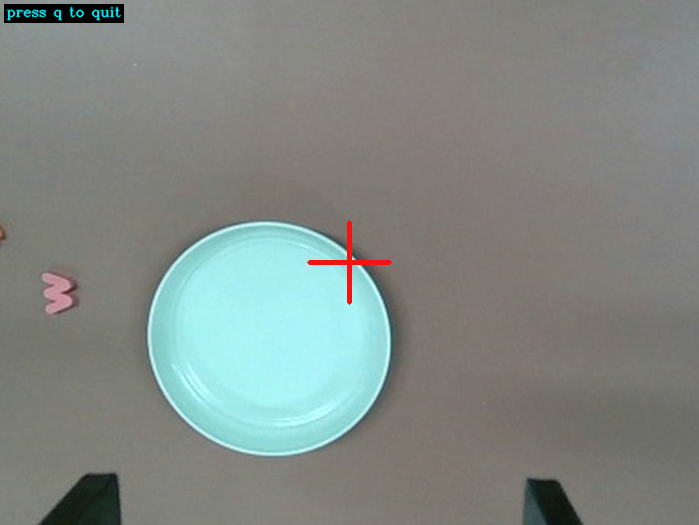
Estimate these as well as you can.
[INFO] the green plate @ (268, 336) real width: 20.0 cm
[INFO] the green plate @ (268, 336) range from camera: 58.1 cm
